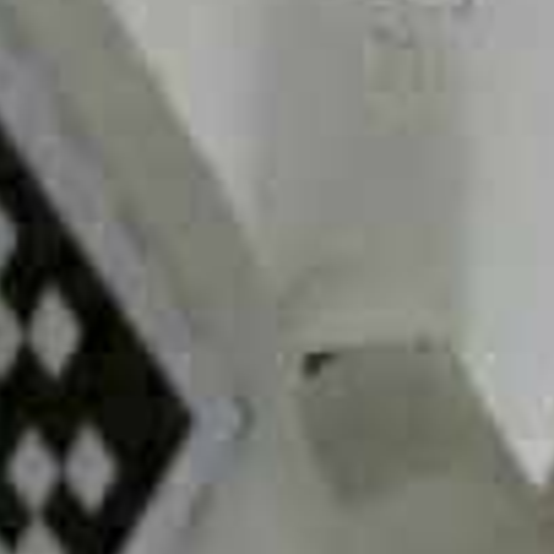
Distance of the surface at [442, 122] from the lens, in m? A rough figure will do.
0.17 m.
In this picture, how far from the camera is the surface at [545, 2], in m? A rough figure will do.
Depth: 0.16 m.
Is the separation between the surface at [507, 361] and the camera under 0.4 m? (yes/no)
Yes
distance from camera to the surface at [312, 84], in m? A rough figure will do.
0.17 m, roughly.
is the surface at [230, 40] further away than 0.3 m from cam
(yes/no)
No
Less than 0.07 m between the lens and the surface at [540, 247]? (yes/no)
No
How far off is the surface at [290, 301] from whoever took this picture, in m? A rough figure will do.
Somewhere near 0.17 m.
